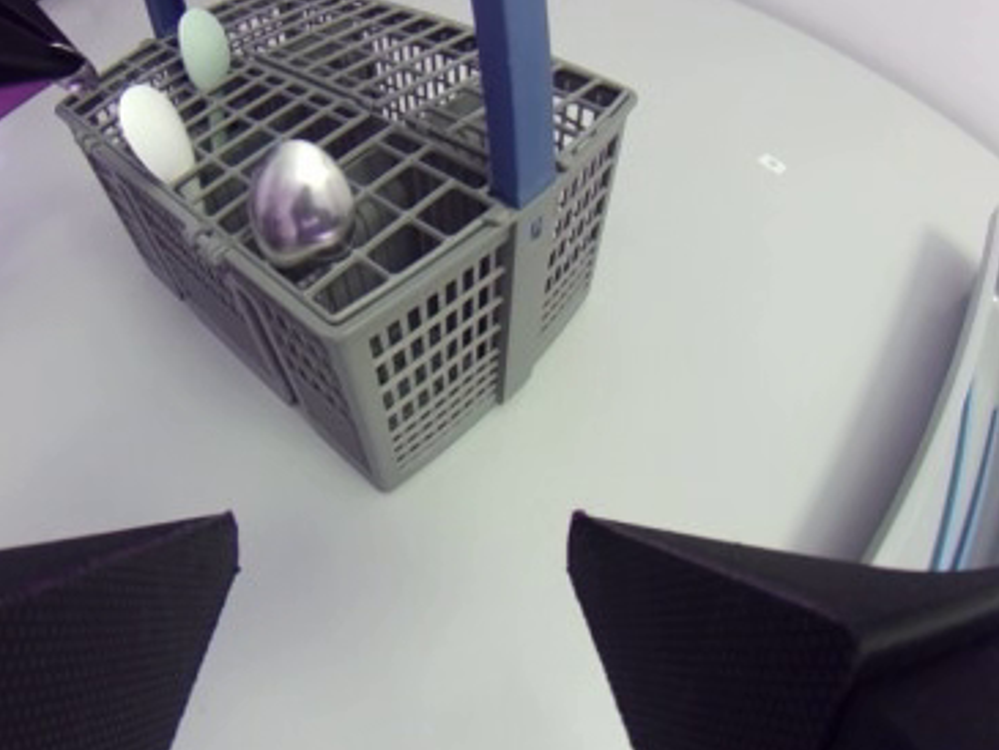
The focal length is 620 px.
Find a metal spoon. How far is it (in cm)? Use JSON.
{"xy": [302, 192], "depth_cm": 15.3}
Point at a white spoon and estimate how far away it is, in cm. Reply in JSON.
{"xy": [154, 127], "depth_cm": 18.0}
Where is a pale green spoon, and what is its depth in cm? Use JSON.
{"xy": [203, 34], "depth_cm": 21.2}
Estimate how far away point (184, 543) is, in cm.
8.3
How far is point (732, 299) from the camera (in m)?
0.293
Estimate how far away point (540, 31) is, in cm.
13.2
